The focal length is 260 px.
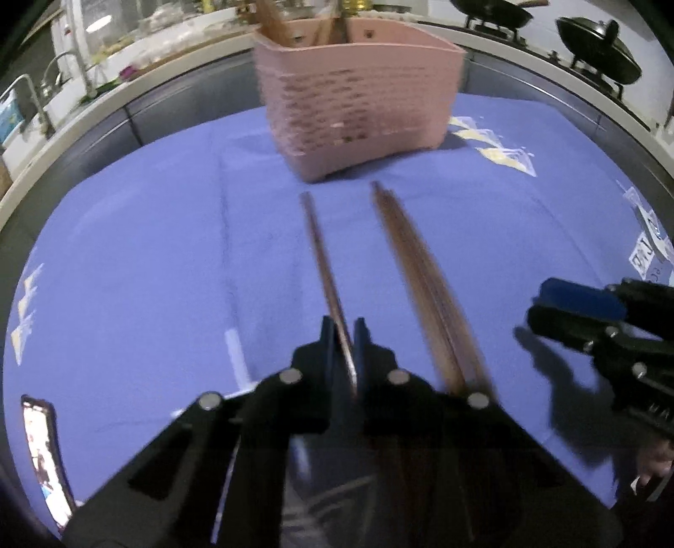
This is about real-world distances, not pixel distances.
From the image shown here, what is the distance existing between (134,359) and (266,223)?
12.8cm

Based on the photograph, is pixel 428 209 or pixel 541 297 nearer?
pixel 541 297

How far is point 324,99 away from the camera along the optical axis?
0.459ft

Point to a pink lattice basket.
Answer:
(358, 106)

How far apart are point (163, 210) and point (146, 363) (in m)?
0.133

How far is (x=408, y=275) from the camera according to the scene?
14.5cm

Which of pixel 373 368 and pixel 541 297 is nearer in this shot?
pixel 373 368

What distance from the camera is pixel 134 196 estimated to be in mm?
203

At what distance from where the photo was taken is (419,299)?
13.6 cm

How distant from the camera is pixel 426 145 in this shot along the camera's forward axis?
0.216 m

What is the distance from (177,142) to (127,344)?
277mm

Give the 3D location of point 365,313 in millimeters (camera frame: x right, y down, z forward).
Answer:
(12, 24, 134)

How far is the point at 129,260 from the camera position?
0.508 feet

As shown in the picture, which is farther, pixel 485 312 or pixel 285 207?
pixel 285 207

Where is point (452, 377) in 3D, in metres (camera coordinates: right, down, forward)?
(0.056, 0.055, 0.113)

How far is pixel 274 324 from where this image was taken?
0.130 m

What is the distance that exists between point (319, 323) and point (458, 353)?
75mm

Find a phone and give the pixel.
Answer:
(40,455)

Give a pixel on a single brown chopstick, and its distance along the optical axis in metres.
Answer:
(322, 253), 0.155 metres

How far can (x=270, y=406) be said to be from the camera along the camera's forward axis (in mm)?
64
